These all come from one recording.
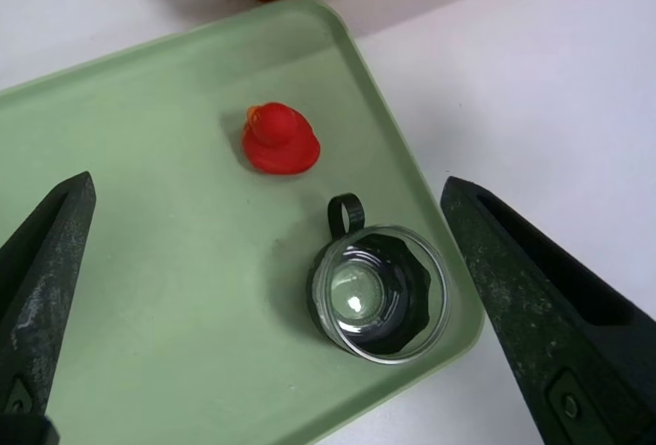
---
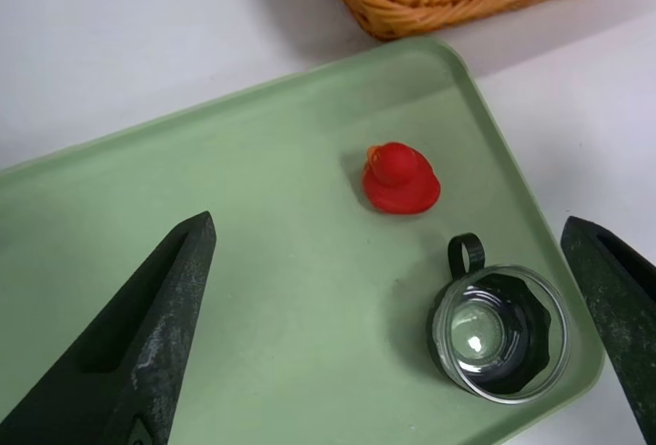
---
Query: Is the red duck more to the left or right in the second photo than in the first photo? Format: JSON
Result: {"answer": "right"}
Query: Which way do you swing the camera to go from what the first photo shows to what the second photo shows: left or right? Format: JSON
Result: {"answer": "left"}
